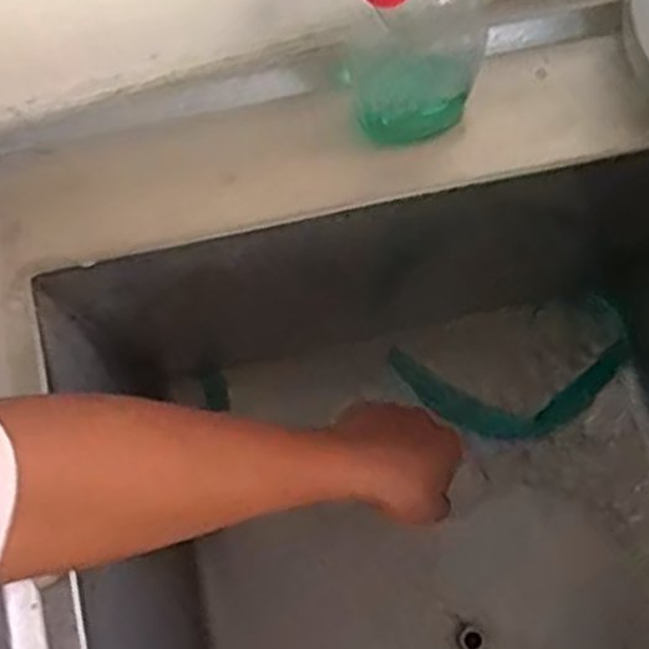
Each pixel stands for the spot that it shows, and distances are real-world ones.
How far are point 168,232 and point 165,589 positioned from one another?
1.366 ft

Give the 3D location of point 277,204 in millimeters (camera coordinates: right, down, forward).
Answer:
(-27, -69, 520)

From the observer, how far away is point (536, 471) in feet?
2.77

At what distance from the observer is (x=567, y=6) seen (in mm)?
538

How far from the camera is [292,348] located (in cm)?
86.1

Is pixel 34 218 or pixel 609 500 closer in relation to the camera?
pixel 34 218

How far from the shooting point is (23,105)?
0.51 meters

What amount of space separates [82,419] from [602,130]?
34.1 cm

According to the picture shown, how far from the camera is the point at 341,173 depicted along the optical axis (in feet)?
1.72

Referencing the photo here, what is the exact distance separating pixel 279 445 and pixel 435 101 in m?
0.21

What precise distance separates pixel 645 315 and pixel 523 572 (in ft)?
0.89

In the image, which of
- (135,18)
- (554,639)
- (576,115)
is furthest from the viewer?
(554,639)

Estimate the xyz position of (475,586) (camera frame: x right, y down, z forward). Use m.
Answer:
(0.142, 0.245, 0.841)

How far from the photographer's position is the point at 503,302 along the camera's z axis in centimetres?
86.8

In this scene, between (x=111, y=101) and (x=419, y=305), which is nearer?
(x=111, y=101)

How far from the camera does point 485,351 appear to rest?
2.902ft

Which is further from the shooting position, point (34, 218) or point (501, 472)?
point (501, 472)

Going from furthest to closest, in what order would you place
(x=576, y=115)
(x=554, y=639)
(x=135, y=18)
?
(x=554, y=639) → (x=576, y=115) → (x=135, y=18)

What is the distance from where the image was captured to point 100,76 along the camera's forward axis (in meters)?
0.51

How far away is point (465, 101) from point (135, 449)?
27.2 cm

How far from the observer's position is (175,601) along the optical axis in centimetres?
81.4

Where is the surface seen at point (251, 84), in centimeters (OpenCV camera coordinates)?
(-4.2, -14.0, 52.5)

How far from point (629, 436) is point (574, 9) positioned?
0.46m
